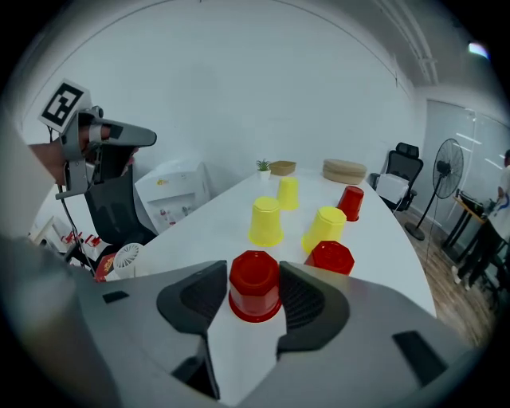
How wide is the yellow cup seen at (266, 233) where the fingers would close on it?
approximately 0.050 m
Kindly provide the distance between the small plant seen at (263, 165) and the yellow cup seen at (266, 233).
approximately 0.379 m
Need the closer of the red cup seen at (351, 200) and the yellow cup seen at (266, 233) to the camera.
the yellow cup
